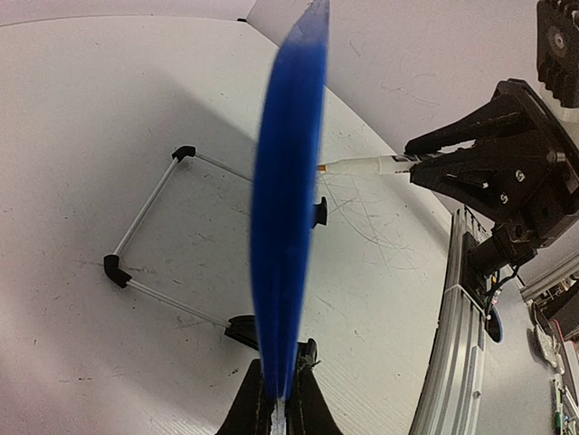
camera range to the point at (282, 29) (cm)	73.7
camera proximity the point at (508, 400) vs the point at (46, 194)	point at (46, 194)
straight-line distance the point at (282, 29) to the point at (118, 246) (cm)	75.0
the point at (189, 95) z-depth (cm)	37.4
